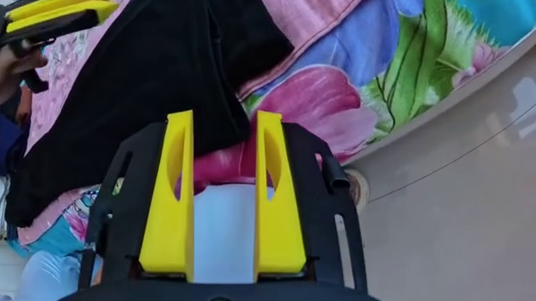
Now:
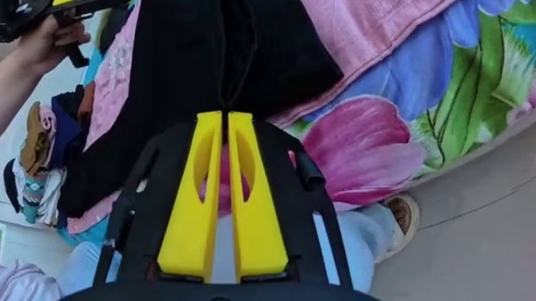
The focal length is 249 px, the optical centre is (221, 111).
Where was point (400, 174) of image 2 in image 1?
[354, 139]
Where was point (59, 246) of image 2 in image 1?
[12, 259]
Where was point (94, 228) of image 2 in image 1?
[45, 235]
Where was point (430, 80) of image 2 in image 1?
[377, 48]
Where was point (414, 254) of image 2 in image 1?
[368, 225]
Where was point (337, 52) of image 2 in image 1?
[286, 25]
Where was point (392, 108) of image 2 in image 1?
[342, 75]
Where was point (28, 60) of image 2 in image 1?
moved
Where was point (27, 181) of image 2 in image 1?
out of view
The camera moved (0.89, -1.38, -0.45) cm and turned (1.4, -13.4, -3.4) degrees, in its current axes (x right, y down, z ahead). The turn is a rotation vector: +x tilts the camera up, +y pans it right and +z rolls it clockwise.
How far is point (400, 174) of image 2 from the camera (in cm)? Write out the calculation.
In image 1: (354, 139)
Lens distortion: too large to triangulate
Depth ≈ 16.3 cm
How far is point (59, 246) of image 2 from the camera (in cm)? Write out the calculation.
In image 1: (12, 259)
Lens distortion: too large to triangulate
Depth ≈ 164.4 cm
